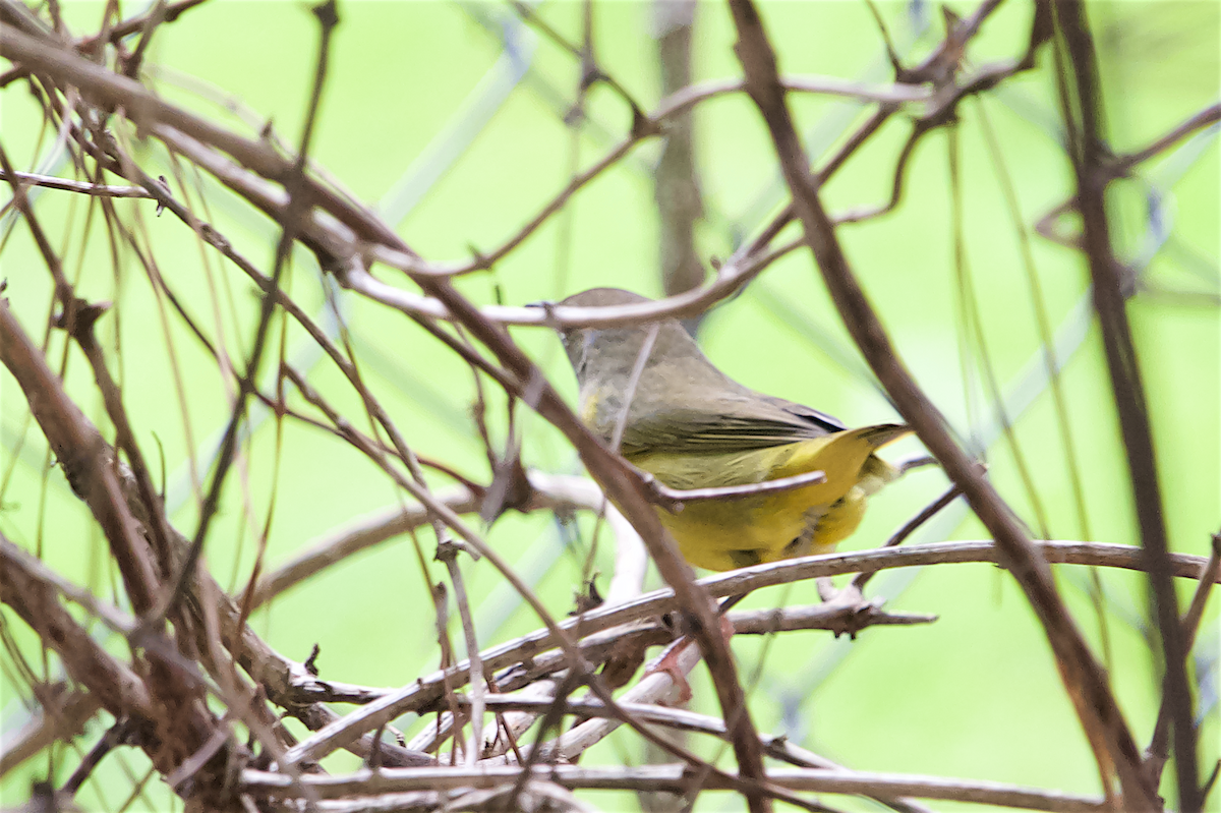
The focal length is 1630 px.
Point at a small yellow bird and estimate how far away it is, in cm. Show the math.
Position in the image: (721, 445)
Endpoints: (563, 337), (854, 530)
Size in the image = sqrt((854 - 563)^2 + (530 - 337)^2) = 349 px
True size: about 9.5 cm
Depth = focal length * true size / size in the image = 1630 * 9.5 / 349 = 44.4 cm
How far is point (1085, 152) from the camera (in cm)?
21.4
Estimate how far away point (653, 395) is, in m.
0.48
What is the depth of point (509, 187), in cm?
66.4
